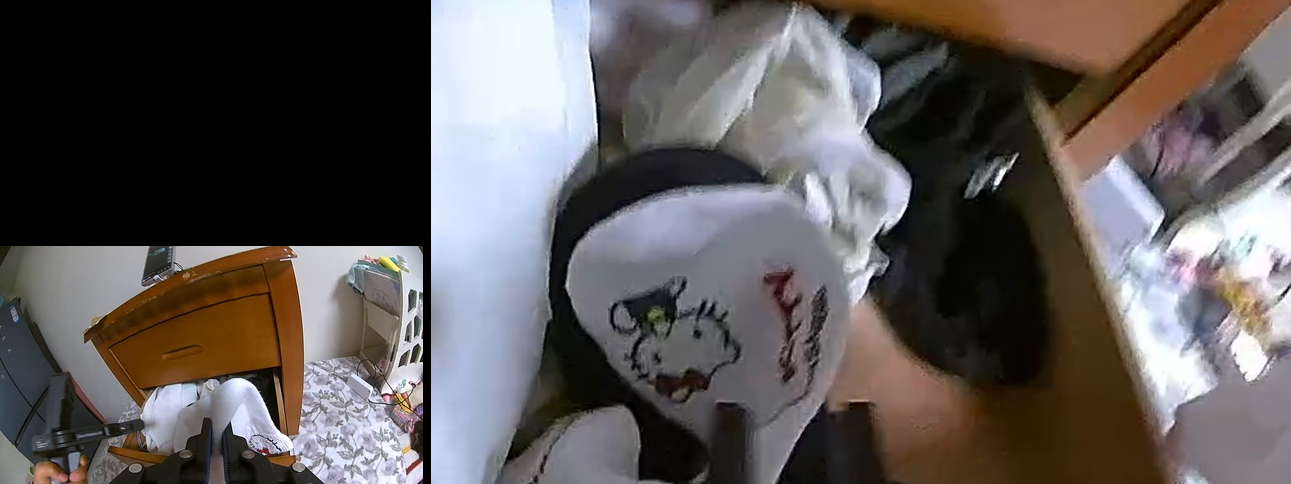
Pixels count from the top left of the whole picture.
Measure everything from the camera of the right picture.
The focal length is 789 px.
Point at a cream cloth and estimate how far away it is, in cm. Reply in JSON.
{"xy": [776, 101], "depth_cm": 25.7}
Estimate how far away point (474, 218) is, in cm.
19.7
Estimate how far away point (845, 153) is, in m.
0.26
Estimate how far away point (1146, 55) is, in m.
0.31
